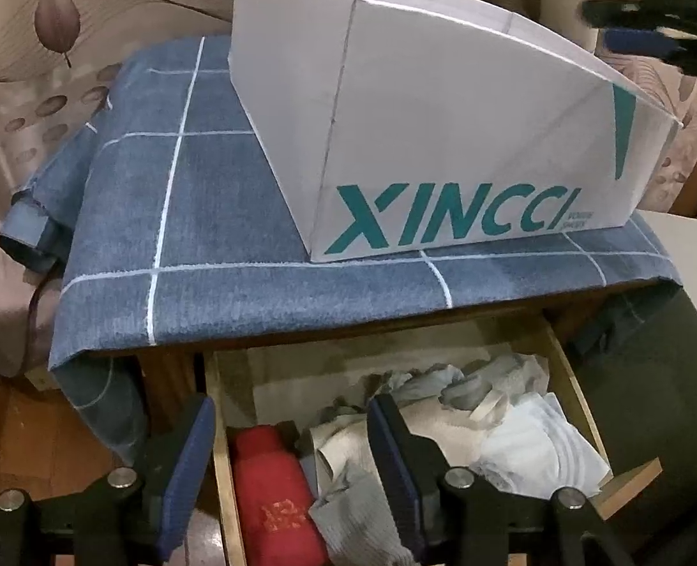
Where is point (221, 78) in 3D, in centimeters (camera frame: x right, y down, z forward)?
(-10.7, -18.6, 30.3)

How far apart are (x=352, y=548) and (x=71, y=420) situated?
53.9 cm

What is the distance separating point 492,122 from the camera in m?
0.141

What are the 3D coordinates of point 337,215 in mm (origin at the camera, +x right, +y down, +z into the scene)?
(-4, -27, 157)

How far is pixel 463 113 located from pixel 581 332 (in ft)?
1.247

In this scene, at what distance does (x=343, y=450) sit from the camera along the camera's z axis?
262mm

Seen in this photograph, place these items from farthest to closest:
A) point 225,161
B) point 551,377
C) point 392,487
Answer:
point 551,377 → point 225,161 → point 392,487

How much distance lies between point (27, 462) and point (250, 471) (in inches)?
19.94

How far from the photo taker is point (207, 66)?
318mm

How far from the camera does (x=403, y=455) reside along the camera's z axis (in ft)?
0.284

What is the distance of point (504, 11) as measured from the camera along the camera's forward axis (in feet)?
1.037

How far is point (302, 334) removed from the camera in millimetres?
160

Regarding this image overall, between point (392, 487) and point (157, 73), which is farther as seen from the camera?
point (157, 73)

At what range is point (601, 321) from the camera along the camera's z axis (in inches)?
14.78

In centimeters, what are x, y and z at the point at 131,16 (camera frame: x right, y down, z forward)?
(-24.7, -33.1, 33.7)

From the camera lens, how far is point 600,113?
0.153m

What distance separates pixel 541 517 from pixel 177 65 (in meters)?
0.415

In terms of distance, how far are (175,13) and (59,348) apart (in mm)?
442

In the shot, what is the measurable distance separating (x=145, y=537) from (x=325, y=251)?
134 millimetres

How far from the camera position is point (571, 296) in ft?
0.677

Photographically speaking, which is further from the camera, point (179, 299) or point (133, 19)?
point (133, 19)

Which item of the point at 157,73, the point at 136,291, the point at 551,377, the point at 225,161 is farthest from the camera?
the point at 551,377

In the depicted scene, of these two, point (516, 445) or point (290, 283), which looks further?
point (516, 445)
